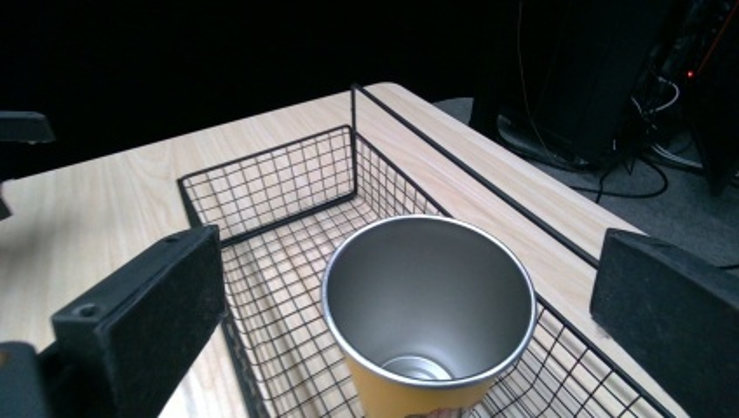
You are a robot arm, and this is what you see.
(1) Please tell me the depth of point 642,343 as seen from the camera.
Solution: Approx. 7.7 centimeters
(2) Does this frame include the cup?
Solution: Yes
